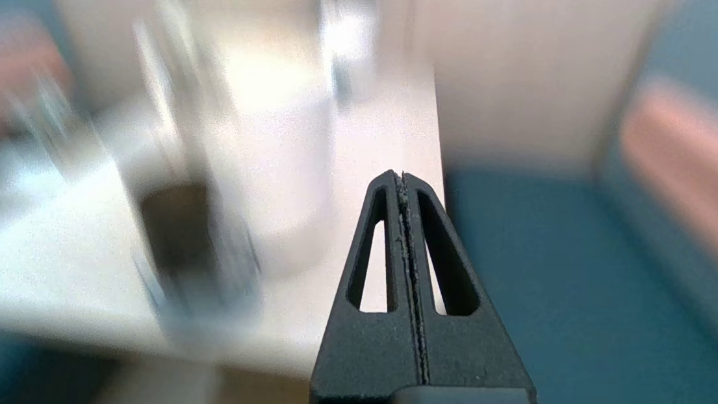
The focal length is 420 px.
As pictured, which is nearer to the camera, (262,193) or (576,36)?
(262,193)

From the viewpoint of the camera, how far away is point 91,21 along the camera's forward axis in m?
1.447

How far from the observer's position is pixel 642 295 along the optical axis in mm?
956

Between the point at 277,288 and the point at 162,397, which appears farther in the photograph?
the point at 162,397

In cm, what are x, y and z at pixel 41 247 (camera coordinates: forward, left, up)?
(53.4, 41.0, -5.9)

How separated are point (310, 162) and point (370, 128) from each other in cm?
44.5

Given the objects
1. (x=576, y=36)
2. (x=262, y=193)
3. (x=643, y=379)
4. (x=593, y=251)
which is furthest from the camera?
(x=576, y=36)

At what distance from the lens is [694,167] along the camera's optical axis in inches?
38.86

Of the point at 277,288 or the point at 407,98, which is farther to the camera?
the point at 407,98

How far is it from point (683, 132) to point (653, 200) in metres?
0.218

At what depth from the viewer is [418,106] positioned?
3.454 ft

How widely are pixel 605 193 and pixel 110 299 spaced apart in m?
1.390

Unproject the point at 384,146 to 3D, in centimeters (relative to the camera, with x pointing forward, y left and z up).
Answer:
(83.9, -5.1, 11.1)

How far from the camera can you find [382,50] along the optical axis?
1404 millimetres

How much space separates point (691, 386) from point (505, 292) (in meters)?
0.363

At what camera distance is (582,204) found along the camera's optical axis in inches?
50.27

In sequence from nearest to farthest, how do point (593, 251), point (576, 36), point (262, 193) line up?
point (262, 193) → point (593, 251) → point (576, 36)

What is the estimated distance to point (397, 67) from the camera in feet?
4.462

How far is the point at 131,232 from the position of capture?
1.867ft

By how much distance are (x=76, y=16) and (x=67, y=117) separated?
41.7 centimetres

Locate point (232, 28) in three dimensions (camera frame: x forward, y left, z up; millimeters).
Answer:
(394, 119, 163)

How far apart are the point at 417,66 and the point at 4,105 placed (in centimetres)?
122.2

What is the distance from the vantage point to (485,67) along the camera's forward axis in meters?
1.384
